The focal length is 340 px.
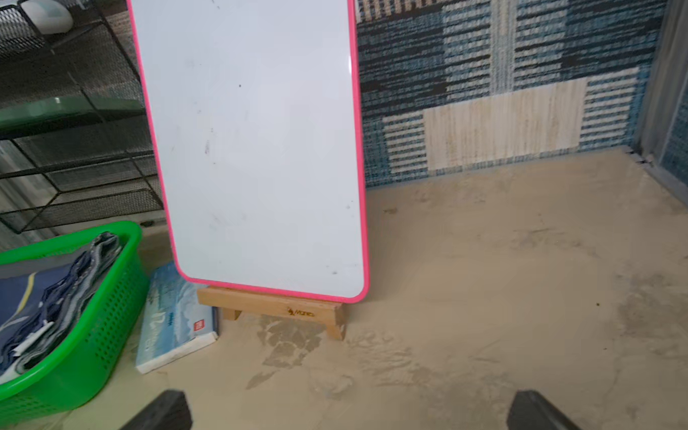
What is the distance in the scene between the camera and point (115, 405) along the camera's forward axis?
1.316 ft

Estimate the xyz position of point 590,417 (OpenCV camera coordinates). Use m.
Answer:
(0.208, 0.159, 0.281)

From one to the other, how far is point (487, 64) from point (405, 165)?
0.662 ft

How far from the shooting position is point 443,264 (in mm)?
447

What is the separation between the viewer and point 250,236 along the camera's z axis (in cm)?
40.4

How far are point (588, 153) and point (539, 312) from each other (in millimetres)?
333

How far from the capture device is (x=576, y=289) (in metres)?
0.374

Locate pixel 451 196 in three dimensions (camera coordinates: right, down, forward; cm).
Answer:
(17.6, -2.9, 55.6)

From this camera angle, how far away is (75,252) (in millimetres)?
523

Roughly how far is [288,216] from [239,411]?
0.199 m

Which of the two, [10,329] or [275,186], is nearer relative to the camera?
[275,186]

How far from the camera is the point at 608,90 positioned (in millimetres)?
533

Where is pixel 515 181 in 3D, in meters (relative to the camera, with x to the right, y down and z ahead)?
(0.275, -0.050, 0.541)

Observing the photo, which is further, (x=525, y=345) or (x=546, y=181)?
(x=546, y=181)

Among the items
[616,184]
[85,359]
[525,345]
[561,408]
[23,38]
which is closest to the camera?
[561,408]

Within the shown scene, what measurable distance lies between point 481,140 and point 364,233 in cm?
36.4

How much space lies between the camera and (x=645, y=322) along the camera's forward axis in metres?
0.329

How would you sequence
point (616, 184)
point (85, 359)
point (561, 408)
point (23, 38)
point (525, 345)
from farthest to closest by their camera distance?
point (616, 184) → point (23, 38) → point (85, 359) → point (525, 345) → point (561, 408)

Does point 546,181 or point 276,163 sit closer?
point 276,163

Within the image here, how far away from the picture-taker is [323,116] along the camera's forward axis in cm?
33.4

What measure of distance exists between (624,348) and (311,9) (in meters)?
0.416

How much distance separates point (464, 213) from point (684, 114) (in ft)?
1.131

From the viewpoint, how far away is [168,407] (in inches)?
3.43
